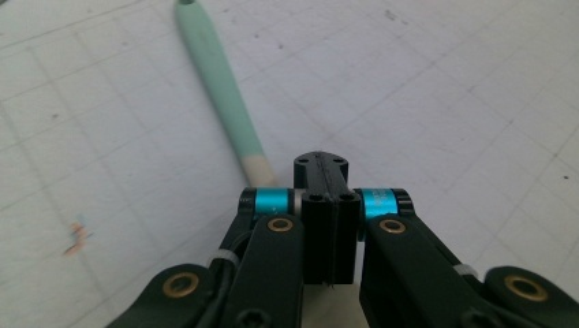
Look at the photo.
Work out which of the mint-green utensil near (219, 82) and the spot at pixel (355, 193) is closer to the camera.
The spot at pixel (355, 193)

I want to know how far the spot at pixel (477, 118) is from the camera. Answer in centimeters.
14.4 cm

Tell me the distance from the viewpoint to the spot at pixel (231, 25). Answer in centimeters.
15.8 cm

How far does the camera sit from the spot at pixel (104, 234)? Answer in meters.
0.101 m

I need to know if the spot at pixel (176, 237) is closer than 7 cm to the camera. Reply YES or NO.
NO

